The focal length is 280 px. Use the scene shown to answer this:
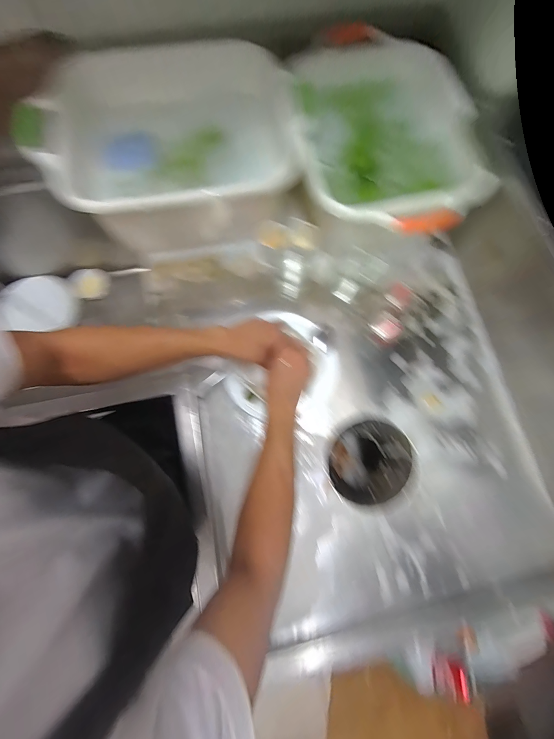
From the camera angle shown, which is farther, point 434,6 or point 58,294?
point 58,294

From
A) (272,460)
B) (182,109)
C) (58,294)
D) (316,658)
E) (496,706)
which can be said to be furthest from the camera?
(496,706)

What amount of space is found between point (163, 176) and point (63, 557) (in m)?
0.689

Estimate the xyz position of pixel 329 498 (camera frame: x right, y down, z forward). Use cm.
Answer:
(10.1, 24.5, 53.6)

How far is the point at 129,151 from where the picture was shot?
565 millimetres

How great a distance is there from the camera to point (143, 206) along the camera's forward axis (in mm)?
482

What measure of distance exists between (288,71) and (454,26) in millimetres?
442

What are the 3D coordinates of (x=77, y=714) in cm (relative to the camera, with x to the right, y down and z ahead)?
(-10.6, 18.4, 15.0)

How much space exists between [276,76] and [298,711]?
2020 millimetres

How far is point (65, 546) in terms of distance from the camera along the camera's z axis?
0.198 m

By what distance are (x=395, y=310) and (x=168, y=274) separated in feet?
1.692

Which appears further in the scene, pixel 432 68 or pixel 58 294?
pixel 58 294

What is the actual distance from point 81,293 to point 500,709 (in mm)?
2622

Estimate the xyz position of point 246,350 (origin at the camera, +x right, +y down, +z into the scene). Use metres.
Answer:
(-0.051, -0.031, 0.465)

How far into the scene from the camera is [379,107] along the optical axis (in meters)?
0.625

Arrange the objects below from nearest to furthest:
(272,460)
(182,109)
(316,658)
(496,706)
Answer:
(272,460) → (316,658) → (182,109) → (496,706)

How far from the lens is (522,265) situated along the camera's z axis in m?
0.545

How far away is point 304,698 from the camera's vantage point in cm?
110.6

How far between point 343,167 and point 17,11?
546mm

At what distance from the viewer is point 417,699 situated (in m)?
1.232

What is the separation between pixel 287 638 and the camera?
0.473 metres

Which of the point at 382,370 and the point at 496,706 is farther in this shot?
the point at 496,706

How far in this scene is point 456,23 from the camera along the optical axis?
2.184 ft
